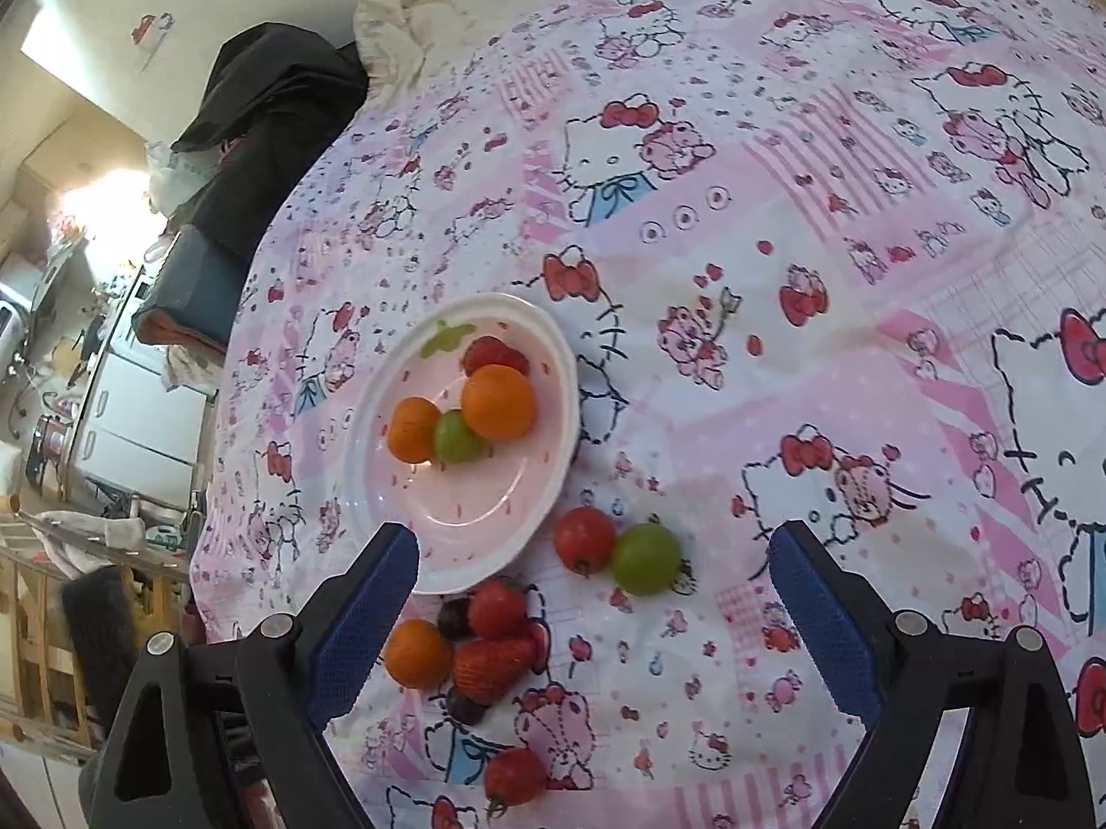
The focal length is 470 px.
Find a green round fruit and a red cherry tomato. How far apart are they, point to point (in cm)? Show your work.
Green round fruit: pixel (647, 559), depth ≈ 19.2 cm
Red cherry tomato: pixel (584, 540), depth ≈ 20.6 cm
Difference in the image plane ≈ 2.7 cm
Depth difference = 20.6 - 19.2 = 1.4 cm
Distance = √(difference in the image plane² + depth difference²) = √(2.7² + 1.4²) = 3.0 cm
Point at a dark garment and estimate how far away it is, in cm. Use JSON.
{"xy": [259, 112], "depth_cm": 76.5}
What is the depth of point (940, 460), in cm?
14.6
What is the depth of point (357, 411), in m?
0.331
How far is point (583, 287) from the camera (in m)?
0.281
